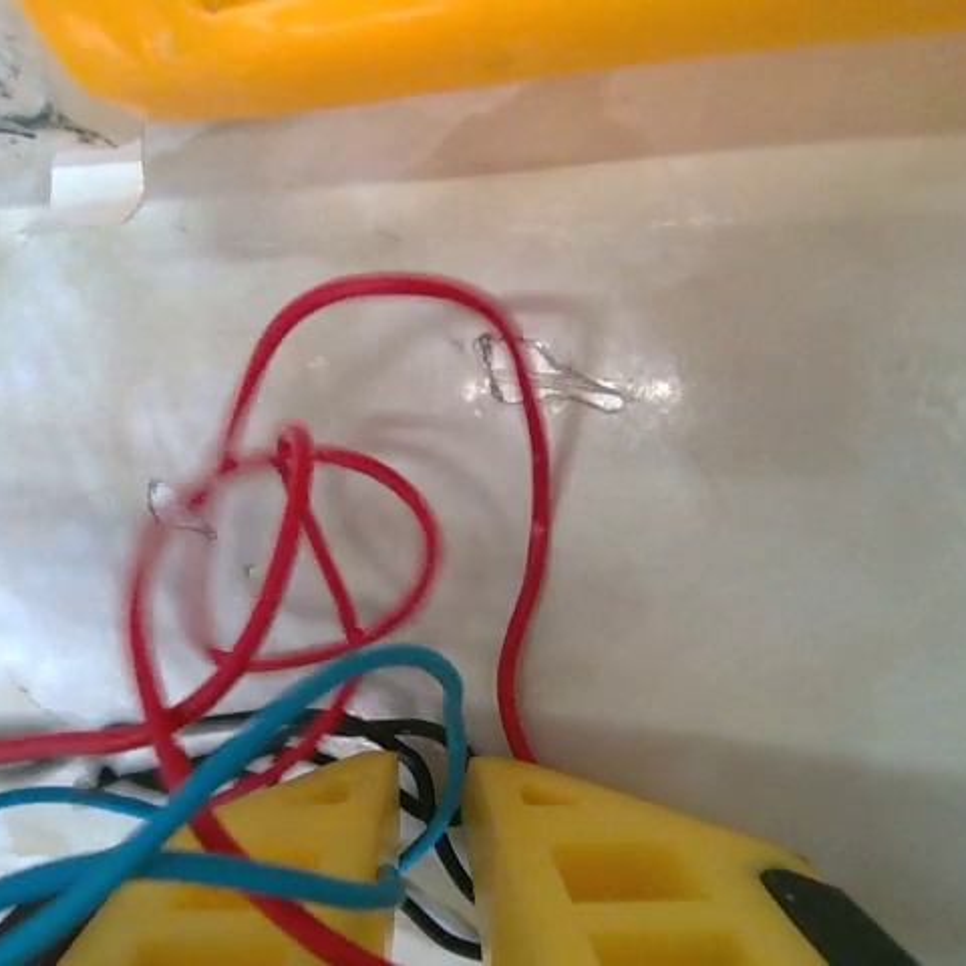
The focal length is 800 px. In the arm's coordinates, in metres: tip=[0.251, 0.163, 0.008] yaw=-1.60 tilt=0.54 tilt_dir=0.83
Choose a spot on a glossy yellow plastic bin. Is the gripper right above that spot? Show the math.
Glossy yellow plastic bin: at (168, 59)
Where the gripper would land: (448, 790)
Error right in the image ≈ -0.006 m
Error up in the image ≈ 0.070 m
Image right, in the arm's axes = (cos(yaw), sin(yaw)) = (cos(-1.60), sin(-1.60)) = (-0.029, -1.000)
Image up, in the arm's axes = (-sin(yaw), cos(yaw)) = (1.000, -0.029)
Move = error right × image right + error up × image up = -0.006 × (-0.029, -1.000) + 0.070 × (1.000, -0.029) = (0.070, 0.004) m
Goal = tip + move = (0.251, 0.163) + (0.070, 0.004) = (0.321, 0.167) m
Distance to move = √(0.070² + 0.004²) = 0.070 m
Lined up (within 0.02 m)? 0.070 ≥ 0.02, so no
